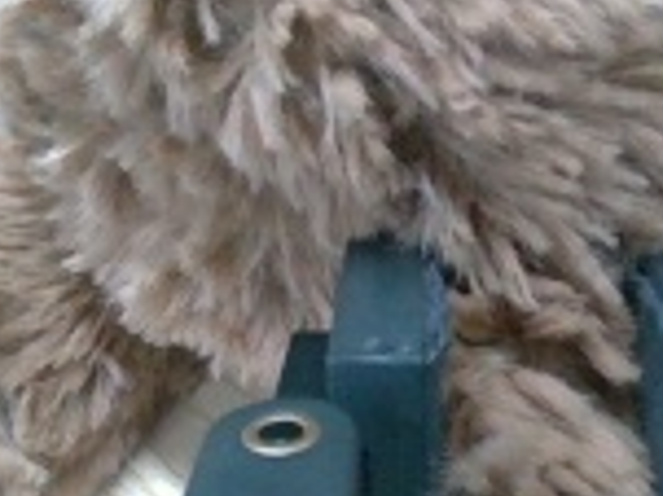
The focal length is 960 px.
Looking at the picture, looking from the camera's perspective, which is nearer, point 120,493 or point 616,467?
point 616,467

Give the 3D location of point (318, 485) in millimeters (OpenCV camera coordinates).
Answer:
(-1, 17, 68)

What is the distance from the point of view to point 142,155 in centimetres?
9.9

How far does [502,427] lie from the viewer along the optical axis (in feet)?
0.275

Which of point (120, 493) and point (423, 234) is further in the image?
point (120, 493)

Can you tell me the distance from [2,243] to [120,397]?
1.10 inches

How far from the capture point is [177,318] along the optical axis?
0.354ft

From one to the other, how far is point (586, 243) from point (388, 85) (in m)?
0.024

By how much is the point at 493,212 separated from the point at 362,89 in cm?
1.7

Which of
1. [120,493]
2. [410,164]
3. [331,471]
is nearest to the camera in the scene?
[331,471]

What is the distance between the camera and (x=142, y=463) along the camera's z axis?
16.0cm

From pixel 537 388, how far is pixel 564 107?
0.026 meters

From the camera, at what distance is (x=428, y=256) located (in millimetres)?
90

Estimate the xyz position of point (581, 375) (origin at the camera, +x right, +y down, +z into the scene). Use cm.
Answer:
(2.4, 1.2, 8.9)

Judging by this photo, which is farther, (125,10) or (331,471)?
(125,10)

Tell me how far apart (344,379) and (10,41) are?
0.052 m

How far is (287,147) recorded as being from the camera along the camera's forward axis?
0.294 ft

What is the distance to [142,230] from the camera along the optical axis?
0.106m

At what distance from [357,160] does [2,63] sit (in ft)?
0.135

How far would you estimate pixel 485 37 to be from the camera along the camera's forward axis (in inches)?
3.30

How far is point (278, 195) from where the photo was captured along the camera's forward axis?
0.095 meters

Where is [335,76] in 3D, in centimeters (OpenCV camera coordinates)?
(0.1, -1.6, 8.7)

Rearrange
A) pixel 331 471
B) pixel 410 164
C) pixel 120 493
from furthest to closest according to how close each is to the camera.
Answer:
pixel 120 493 > pixel 410 164 > pixel 331 471
